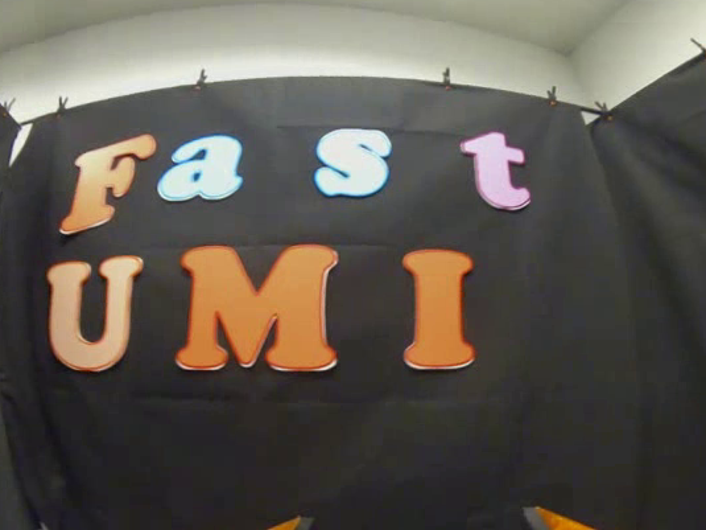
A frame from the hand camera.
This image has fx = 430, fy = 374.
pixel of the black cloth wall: column 378, row 450
